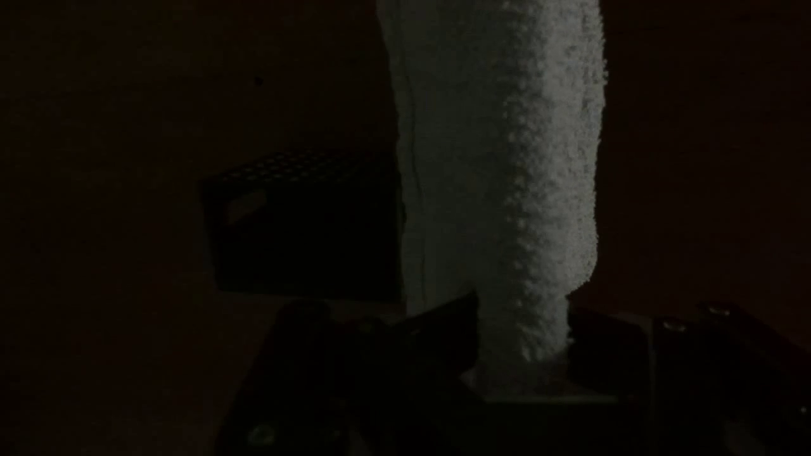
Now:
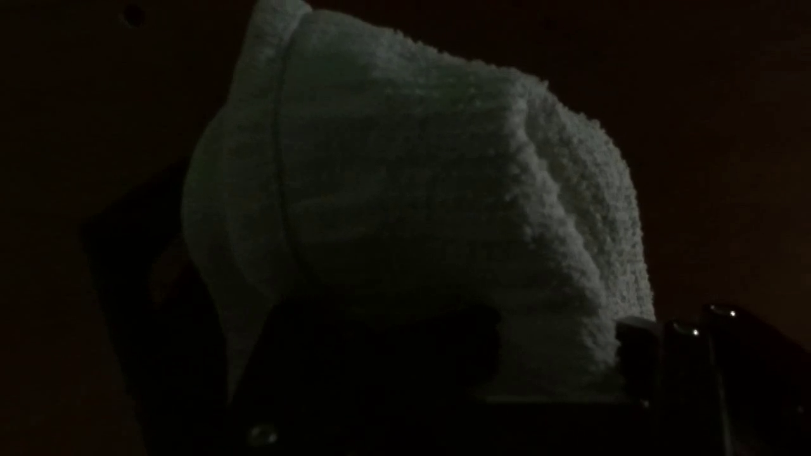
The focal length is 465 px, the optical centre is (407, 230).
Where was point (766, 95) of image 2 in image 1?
[686, 137]
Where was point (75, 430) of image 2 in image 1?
[216, 289]
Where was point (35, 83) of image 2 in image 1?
[215, 105]
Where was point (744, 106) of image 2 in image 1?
[665, 143]
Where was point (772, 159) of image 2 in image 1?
[697, 188]
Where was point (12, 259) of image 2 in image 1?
[198, 191]
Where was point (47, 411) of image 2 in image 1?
[205, 275]
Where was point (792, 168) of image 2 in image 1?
[719, 198]
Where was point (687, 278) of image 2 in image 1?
[619, 274]
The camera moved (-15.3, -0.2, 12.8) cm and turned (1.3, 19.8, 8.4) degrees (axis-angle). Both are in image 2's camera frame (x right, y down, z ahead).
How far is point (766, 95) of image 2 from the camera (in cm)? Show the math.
Same point in image 1: (686, 137)
Lens distortion: small
With the camera's turn undone = (686, 137) rotated by (-1.3, -19.8, -8.4) degrees = (485, 135)
Shift in x = 485 - 766 = -281 px
Pixels from centre = 485 - 407 = 78 px
Depth = (focal length * move right - pixels from centre * move ahead) / shift = (465 * (-15.3) - 78 * 12.8) / (-281) = (-7114.5 - 998.4) / (-281) = -8112.9 / (-281) = 28.9 cm
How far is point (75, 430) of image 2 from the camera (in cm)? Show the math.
Same point in image 1: (216, 289)
Lens distortion: small
With the camera's turn undone = (216, 289) rotated by (-1.3, -19.8, -8.4) degrees = (1, 363)
Shift in x = 1 - 75 = -74 px
Pixels from centre = 1 - 407 = -406 px
Depth = (focal length * move right - pixels from centre * move ahead) / shift = (465 * (-15.3) - (-406) * 12.8) / (-74) = (-7114.5 - (-5196.8)) / (-74) = -1917.7 / (-74) = 25.9 cm
